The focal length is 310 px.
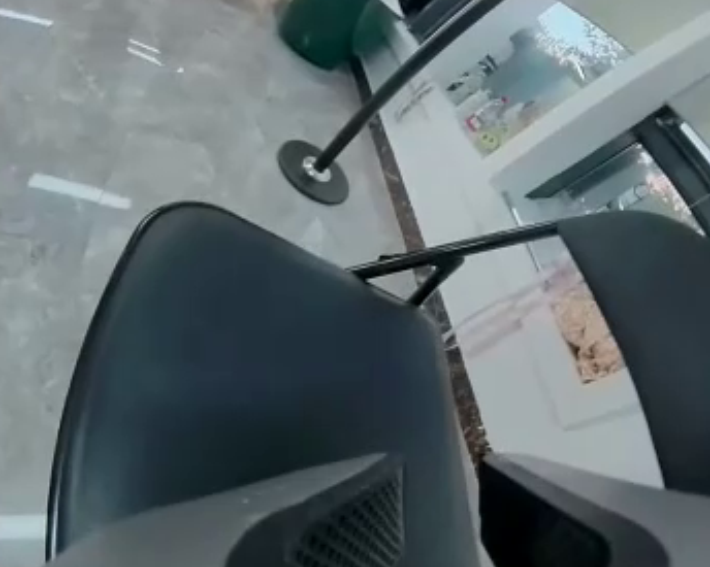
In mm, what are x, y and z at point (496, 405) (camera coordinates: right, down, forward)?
(430, 389, 862)

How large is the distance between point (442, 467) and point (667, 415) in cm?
25.6

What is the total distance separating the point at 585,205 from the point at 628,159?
0.890 feet

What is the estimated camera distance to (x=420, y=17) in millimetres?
1931

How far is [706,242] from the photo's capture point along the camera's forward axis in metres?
0.216

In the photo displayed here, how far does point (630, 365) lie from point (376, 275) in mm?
320

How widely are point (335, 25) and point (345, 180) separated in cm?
101.6

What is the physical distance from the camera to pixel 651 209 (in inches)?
32.09

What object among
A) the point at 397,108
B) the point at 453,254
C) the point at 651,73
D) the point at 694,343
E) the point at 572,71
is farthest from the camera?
the point at 397,108

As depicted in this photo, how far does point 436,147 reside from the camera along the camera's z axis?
1.245 meters

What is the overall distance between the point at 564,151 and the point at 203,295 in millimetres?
1181

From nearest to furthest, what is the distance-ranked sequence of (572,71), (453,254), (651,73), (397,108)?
(453,254) < (651,73) < (572,71) < (397,108)

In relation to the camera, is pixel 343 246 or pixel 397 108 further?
pixel 397 108

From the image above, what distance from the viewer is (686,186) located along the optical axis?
655mm

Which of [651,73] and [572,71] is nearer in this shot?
[651,73]

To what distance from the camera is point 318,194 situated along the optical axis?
3.543 ft

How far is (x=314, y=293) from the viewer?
0.341 metres

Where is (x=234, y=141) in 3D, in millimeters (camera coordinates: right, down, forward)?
(-397, -447, 966)

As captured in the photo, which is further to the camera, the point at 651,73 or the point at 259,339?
the point at 651,73

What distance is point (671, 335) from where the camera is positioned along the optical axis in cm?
20.4

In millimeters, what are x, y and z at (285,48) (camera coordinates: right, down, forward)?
(-434, -1262, 1517)

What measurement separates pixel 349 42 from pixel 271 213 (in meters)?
1.365

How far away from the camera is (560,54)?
1.118 meters
